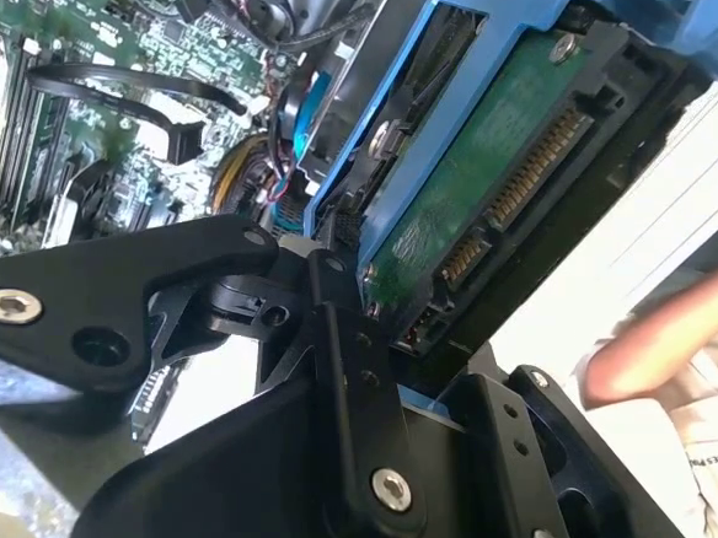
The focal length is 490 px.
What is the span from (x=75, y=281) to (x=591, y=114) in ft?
0.284

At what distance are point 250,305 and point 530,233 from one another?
5.9 centimetres

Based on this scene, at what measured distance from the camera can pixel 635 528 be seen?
0.270ft

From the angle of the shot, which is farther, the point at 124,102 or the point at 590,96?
the point at 124,102

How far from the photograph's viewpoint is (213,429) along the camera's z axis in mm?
67

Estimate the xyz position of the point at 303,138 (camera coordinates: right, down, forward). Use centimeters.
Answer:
(-3.2, -7.4, 27.7)

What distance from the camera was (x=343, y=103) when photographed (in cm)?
23.4

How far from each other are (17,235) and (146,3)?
21.5cm

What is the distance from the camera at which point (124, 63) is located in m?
0.342

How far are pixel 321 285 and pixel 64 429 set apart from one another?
2.21 inches

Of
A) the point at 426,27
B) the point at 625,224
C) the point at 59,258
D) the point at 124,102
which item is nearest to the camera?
the point at 59,258

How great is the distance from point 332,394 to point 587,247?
0.428m

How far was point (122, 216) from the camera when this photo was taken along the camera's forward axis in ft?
1.315

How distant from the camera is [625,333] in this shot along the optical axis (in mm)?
645

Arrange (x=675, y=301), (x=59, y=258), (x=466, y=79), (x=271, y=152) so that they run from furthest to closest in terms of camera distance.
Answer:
(x=675, y=301)
(x=271, y=152)
(x=466, y=79)
(x=59, y=258)

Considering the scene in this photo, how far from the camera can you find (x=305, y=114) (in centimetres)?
26.9

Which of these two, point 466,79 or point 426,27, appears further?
point 426,27

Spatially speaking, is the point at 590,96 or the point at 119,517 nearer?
the point at 119,517

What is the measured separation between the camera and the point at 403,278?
114mm

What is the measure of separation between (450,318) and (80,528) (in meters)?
0.074

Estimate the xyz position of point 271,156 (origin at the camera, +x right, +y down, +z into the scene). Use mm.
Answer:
(-54, -69, 301)

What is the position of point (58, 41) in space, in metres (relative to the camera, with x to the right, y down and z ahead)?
(-0.203, -0.154, 0.326)

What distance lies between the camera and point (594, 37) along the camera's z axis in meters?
0.082
